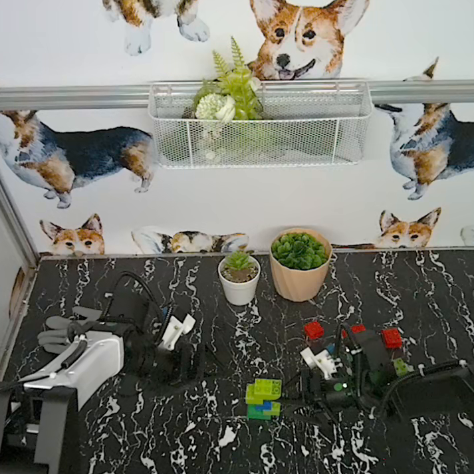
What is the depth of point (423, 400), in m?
0.69
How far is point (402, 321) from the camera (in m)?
1.12
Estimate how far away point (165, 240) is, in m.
1.26
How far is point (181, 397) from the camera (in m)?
0.99
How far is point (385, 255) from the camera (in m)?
1.25
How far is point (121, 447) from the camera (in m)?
0.93
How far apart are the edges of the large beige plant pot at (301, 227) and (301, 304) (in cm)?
17.2
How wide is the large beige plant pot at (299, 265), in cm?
13.1
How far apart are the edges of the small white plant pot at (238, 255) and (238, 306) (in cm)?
12.4
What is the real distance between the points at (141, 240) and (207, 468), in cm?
61.4
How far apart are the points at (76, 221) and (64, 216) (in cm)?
3.4
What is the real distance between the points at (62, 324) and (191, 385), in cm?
36.4
